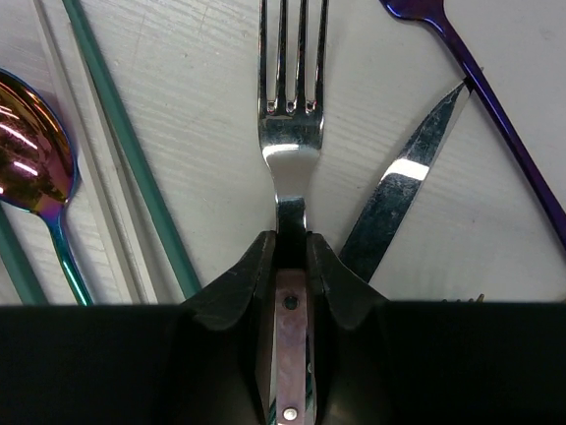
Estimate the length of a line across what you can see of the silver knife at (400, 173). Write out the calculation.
True span: about 1.5 cm
Edge pixels: (388, 167), (421, 185)
Apparent span = sqrt((421 - 388)^2 + (185 - 167)^2) = 38 px
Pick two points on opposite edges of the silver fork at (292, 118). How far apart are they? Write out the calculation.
True span: about 2.3 cm
Edge pixels: (258, 117), (322, 119)
Apparent span = sqrt((322 - 258)^2 + (119 - 117)^2) = 64 px
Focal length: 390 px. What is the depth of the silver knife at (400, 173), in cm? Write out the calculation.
Distance from the camera = focal length * true span / apparent span = 390 * 1.5 / 38 = 15.4 cm
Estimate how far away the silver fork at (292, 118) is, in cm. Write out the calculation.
Distance from the camera = focal length * true span / apparent span = 390 * 2.3 / 64 = 14.0 cm
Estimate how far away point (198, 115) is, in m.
0.139
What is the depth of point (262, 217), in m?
0.148
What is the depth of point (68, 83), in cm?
13.2
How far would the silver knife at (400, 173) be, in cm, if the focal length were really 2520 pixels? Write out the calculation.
Distance from the camera = focal length * true span / apparent span = 2520 * 1.5 / 38 = 99.5 cm
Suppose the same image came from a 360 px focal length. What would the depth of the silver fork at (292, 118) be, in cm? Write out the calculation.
Distance from the camera = focal length * true span / apparent span = 360 * 2.3 / 64 = 12.9 cm
